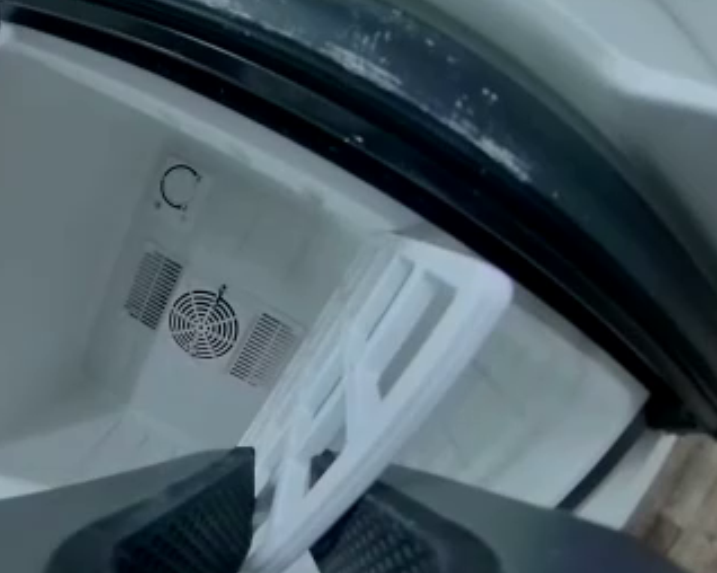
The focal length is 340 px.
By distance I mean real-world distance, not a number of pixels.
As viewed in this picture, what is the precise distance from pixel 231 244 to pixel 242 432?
0.766ft

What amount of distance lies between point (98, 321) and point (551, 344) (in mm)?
430

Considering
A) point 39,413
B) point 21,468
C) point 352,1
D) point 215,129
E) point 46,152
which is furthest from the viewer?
point 39,413

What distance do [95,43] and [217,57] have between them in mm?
85

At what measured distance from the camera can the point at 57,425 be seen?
0.263 metres

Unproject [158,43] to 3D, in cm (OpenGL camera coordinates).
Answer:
(-5.4, 7.2, -7.5)

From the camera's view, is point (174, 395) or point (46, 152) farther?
point (174, 395)

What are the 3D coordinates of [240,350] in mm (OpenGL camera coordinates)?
(-128, -71, -352)

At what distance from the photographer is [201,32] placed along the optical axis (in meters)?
0.070

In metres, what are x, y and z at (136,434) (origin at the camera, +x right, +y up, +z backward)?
(-0.262, -0.184, -0.333)

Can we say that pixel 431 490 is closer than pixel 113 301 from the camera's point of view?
Yes

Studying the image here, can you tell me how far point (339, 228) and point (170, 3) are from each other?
0.274 meters

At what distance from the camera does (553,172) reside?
80mm

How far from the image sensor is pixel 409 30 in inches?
2.66

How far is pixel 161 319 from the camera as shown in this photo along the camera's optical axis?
333mm

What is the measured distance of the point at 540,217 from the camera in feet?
0.288

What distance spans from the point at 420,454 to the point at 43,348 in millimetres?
391

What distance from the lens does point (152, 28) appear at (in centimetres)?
7.0

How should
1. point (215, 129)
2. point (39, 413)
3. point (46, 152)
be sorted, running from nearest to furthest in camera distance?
point (215, 129), point (46, 152), point (39, 413)

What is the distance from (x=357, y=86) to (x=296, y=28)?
0.019 m

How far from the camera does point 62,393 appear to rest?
29.4cm

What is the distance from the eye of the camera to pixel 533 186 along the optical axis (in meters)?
0.082

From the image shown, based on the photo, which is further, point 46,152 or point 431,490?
point 46,152
